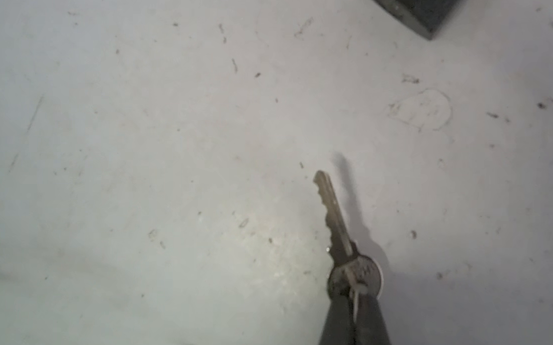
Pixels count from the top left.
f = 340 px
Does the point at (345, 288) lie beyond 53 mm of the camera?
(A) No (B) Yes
B
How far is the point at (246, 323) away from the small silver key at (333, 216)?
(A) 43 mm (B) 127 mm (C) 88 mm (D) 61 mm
A
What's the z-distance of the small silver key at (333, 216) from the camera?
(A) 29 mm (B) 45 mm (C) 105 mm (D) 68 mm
C
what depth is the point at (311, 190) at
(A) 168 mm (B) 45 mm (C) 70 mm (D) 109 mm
D
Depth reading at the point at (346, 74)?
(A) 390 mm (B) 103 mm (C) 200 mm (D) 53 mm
B
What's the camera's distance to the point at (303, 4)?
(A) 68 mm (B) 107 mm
B
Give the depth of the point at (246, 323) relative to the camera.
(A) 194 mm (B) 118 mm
B
